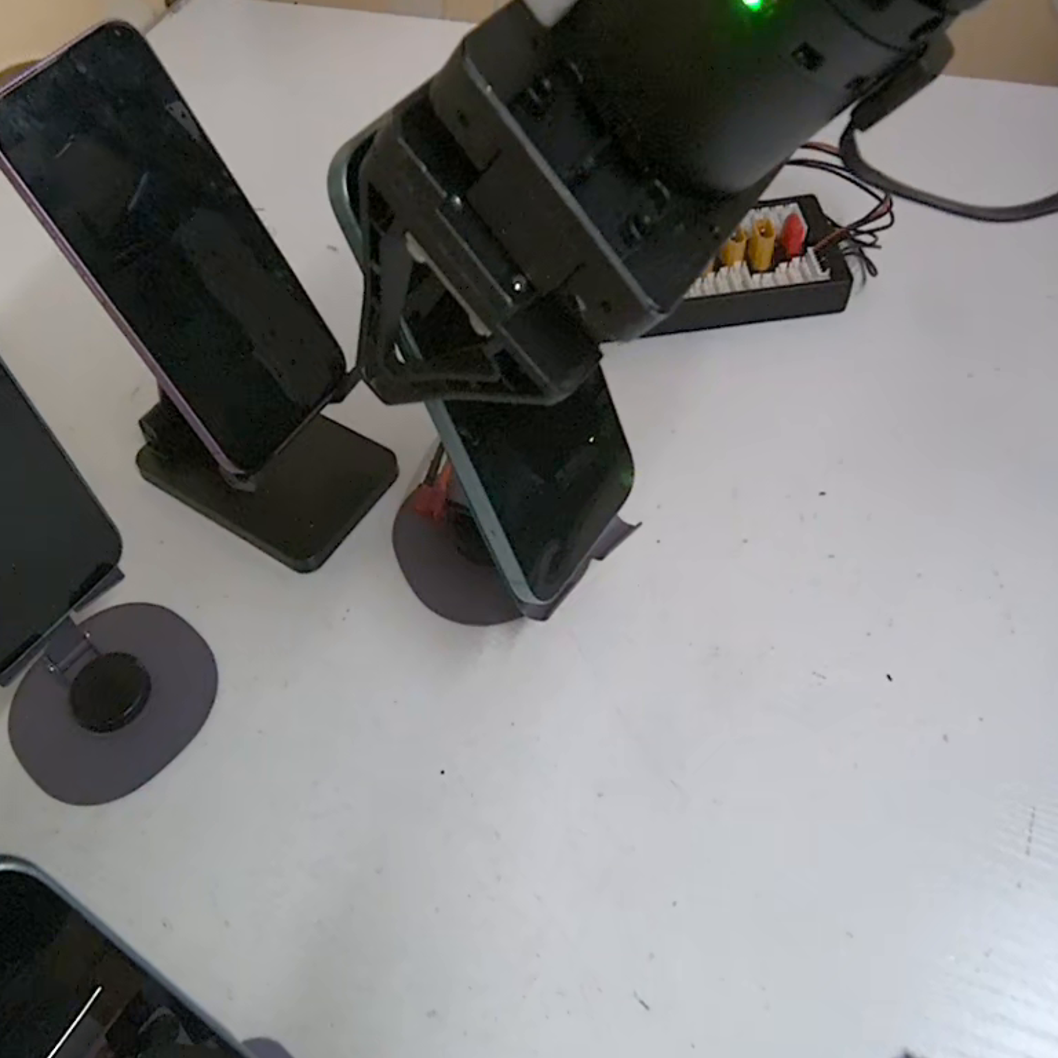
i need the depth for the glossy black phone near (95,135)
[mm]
About 322 mm.
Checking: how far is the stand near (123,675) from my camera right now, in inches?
Looks like 14.8 in.
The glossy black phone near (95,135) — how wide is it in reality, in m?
I'd put it at 0.069 m.
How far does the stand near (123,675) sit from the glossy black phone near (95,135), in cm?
I get 18.9 cm.
